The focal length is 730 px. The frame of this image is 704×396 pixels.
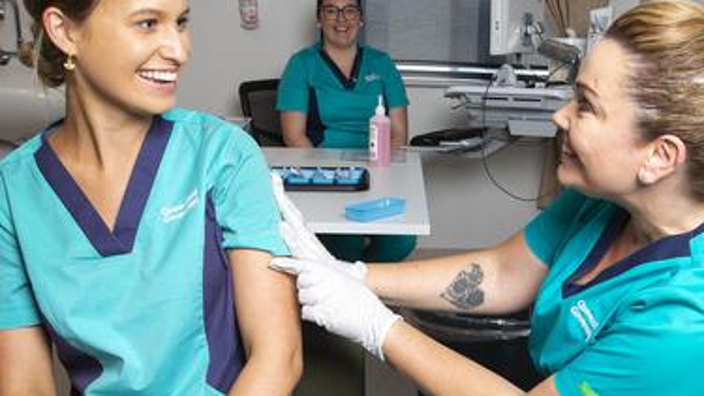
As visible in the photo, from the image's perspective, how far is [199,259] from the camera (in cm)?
104

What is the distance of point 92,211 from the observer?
1.02 metres

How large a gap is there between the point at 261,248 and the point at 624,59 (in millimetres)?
560

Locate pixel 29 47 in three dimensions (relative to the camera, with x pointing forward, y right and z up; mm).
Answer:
(1092, -481, 224)

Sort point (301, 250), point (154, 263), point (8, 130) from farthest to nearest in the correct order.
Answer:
point (8, 130)
point (301, 250)
point (154, 263)

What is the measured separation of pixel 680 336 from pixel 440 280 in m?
0.55

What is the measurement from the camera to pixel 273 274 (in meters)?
1.08

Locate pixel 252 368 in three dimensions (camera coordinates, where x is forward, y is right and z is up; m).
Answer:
(1.04, -0.14, -0.24)

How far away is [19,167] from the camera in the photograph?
1.05 meters

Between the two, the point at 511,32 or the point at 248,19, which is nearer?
the point at 511,32

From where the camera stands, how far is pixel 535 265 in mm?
1279

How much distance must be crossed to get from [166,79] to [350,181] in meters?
0.95

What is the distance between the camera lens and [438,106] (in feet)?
12.0

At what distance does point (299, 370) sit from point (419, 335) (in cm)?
19

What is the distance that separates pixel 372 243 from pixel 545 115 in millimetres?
795

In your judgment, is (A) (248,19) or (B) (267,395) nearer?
(B) (267,395)

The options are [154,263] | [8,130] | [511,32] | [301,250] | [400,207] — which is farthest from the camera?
[8,130]

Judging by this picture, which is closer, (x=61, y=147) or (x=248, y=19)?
(x=61, y=147)

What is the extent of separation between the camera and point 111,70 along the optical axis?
1.00 metres

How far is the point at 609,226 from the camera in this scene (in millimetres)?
1111

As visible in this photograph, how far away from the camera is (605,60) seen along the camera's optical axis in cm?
94

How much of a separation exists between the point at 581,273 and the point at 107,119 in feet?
2.39

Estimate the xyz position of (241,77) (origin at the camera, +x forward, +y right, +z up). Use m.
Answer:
(3.55, -0.54, 0.59)
